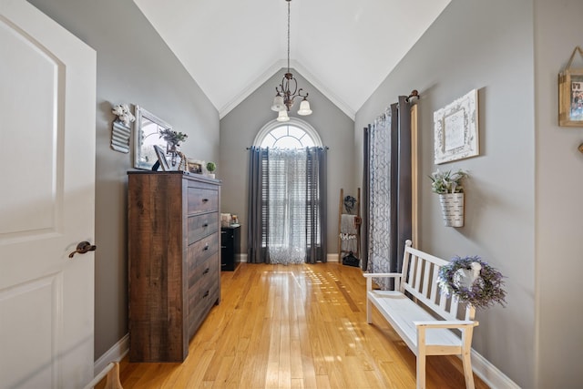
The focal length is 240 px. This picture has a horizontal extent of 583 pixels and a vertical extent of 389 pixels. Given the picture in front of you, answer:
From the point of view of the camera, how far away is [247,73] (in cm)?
403

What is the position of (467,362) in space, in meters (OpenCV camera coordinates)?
(1.01, 0.96, 1.38)

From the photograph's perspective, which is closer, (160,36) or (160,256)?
(160,256)

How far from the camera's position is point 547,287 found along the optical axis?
49.9 inches

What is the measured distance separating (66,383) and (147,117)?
1.84 meters

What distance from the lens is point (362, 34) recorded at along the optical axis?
284 centimetres

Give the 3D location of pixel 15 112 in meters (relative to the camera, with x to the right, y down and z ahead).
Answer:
(-1.10, -0.33, 0.96)

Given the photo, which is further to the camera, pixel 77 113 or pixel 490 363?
pixel 490 363

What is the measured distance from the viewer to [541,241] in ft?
4.17

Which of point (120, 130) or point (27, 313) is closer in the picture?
point (27, 313)

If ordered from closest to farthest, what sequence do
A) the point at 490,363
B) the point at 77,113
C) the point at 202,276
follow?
the point at 77,113 < the point at 490,363 < the point at 202,276

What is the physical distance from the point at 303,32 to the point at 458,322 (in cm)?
387

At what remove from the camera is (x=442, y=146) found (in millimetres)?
1998

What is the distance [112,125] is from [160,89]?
891mm

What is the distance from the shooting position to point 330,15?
2.92m

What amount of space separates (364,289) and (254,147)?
9.80 feet

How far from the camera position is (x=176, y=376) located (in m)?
1.59

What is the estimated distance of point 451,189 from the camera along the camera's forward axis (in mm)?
1757

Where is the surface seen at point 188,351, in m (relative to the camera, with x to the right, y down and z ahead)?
(-0.78, 1.19, 1.83)

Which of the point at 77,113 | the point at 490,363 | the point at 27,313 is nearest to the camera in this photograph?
the point at 27,313

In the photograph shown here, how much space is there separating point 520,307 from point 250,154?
398 cm

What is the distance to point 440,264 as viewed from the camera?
1.77 meters

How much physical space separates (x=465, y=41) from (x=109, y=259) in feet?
9.66
